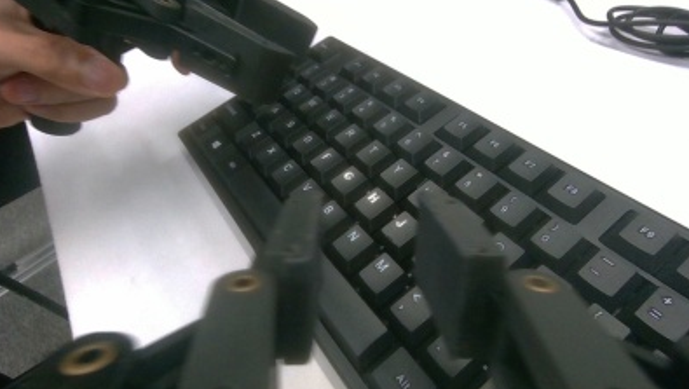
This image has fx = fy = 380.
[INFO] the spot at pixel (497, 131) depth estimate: 18.2 cm
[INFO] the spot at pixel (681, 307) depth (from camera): 12.0 cm
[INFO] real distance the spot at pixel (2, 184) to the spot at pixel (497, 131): 137.2 cm
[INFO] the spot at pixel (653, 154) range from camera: 18.2 cm
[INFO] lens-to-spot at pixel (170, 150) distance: 25.8 cm
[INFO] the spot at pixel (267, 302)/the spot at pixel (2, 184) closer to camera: the spot at pixel (267, 302)
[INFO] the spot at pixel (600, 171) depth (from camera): 18.2 cm
